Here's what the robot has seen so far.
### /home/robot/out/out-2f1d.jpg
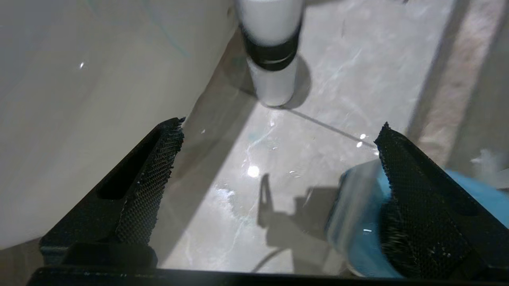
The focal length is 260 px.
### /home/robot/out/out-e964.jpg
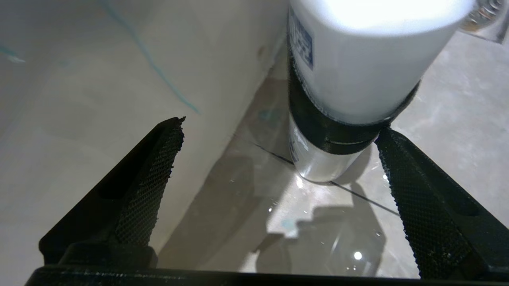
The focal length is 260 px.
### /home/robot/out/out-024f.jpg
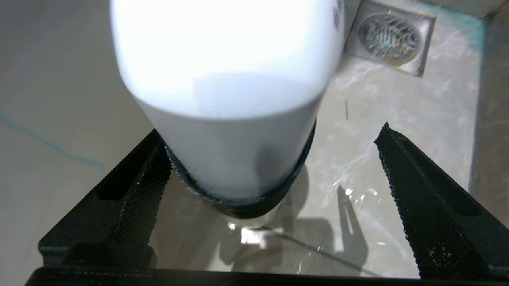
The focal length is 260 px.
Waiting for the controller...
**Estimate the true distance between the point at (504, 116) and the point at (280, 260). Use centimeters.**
25.4

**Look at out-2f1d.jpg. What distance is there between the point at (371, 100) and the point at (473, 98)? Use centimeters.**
10.9

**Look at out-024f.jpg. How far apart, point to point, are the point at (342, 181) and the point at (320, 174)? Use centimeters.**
2.3

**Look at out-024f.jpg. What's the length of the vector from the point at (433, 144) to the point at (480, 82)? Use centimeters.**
11.0

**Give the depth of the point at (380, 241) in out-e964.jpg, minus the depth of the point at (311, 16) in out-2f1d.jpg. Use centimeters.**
-15.5

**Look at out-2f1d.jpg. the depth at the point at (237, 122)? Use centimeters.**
37.7

